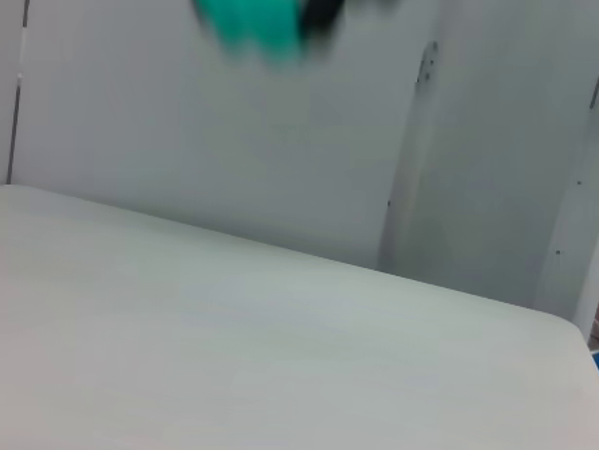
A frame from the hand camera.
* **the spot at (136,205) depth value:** 84.6 cm
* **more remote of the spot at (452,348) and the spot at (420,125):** the spot at (420,125)
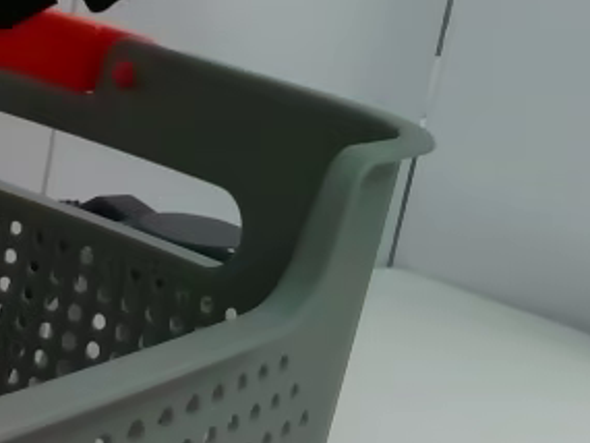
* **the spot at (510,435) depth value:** 66.3 cm
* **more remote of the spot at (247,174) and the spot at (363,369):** the spot at (363,369)
